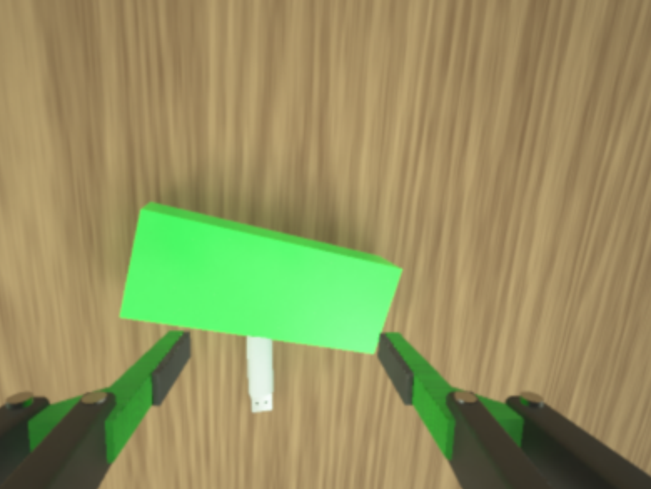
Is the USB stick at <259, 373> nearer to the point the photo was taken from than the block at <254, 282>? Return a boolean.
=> false
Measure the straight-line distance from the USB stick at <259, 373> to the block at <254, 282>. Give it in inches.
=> approx 2.5 in
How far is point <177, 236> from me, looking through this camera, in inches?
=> 6.2 in.
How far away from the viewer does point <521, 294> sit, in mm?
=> Roughly 264 mm.
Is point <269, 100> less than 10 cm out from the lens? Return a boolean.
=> false
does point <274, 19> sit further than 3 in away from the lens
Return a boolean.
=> true
